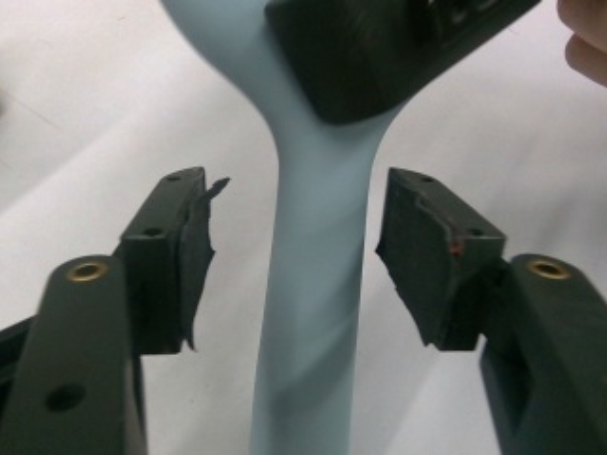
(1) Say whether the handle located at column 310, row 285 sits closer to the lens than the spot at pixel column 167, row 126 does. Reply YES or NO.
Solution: YES.
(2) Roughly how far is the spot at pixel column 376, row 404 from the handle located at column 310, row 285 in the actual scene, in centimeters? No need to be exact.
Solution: Approximately 9 cm.
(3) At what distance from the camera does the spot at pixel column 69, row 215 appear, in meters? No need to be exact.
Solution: Approximately 0.18 m.
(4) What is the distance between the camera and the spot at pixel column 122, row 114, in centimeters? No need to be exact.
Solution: Approximately 21 cm.
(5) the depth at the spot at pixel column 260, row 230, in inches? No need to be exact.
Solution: Approximately 7 in.
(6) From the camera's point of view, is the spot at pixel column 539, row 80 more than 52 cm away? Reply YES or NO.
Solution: NO.
